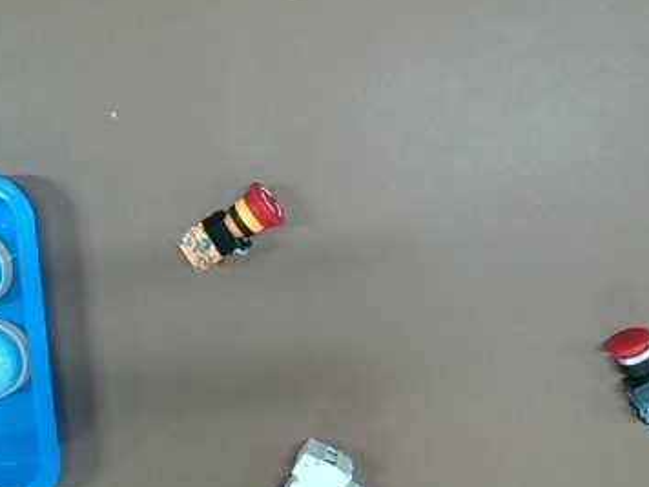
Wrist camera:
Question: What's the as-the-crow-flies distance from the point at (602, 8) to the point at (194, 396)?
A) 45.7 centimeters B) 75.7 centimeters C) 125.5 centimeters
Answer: A) 45.7 centimeters

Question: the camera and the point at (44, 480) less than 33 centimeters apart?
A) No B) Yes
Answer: A) No

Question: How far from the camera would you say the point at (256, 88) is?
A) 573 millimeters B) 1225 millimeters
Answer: A) 573 millimeters

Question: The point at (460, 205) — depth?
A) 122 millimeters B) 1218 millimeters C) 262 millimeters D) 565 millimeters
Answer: D) 565 millimeters

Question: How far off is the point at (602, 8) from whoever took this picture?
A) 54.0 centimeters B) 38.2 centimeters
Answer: A) 54.0 centimeters

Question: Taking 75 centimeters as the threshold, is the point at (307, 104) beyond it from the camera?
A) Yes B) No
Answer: B) No

